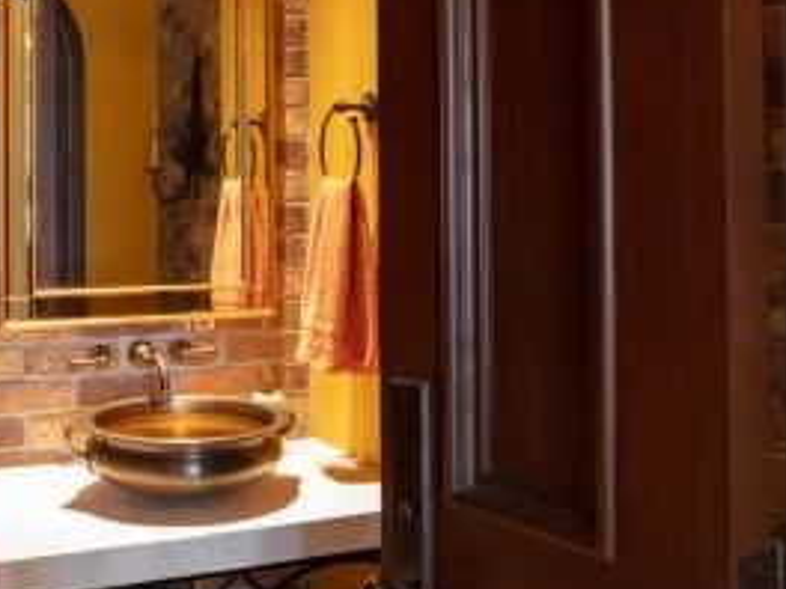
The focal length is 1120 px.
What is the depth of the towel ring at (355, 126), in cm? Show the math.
Opposite edges: (353, 102), (353, 180)
Physical size ≈ 16.4 cm
Size in the image = 180 − 102 = 78 px
Distance from the camera = focal length × physical size ÷ size in the image = 1120 × 16.4 ÷ 78 = 235.5 cm
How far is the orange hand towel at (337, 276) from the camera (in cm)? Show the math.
Opposite edges: (348, 177), (336, 374)
Physical size ≈ 38.3 cm
Size in the image = √((348 − 336)² + (374 − 177)²) = 197 px
Distance from the camera = focal length × physical size ÷ size in the image = 1120 × 38.3 ÷ 197 = 217.7 cm
